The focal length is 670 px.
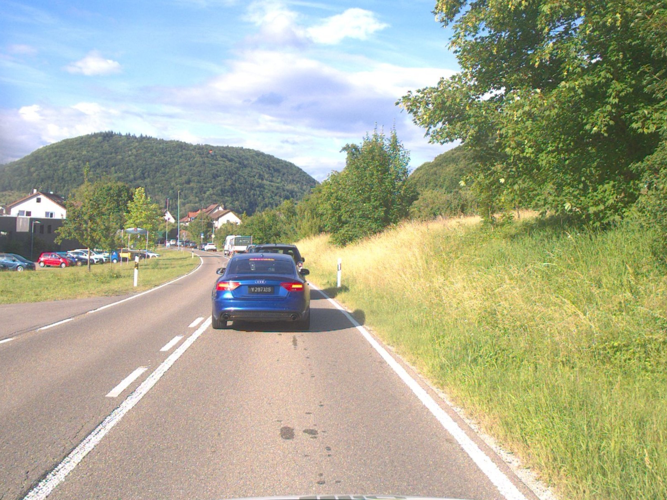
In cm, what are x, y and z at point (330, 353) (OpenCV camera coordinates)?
(-4, 143, 970)

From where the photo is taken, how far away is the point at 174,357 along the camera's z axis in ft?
30.1

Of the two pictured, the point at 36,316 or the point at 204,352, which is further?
the point at 36,316

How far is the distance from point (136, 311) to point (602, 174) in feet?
38.9

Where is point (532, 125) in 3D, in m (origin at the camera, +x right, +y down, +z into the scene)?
(4.98, -2.96, 16.93)

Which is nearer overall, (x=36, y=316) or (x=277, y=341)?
(x=277, y=341)

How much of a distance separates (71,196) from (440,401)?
4521 cm

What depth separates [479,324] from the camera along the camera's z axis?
10.8 m

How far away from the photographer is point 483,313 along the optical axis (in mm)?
11990

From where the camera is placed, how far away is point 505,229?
23.8 m

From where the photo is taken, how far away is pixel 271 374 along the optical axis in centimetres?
814

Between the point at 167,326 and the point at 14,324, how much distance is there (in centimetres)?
310

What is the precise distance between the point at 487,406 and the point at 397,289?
13.7 meters

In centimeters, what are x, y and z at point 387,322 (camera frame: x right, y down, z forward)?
(106, 134, 1311)

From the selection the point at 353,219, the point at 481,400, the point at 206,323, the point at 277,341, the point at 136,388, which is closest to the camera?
the point at 481,400

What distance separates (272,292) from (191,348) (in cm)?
202

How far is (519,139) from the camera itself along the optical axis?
46.1 feet

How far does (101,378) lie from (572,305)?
23.2 ft

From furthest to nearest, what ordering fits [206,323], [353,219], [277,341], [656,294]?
[353,219]
[206,323]
[277,341]
[656,294]

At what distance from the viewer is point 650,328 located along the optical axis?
8.59 meters

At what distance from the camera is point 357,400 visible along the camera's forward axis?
6.91 metres

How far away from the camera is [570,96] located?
13.3 meters

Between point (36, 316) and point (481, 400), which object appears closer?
point (481, 400)
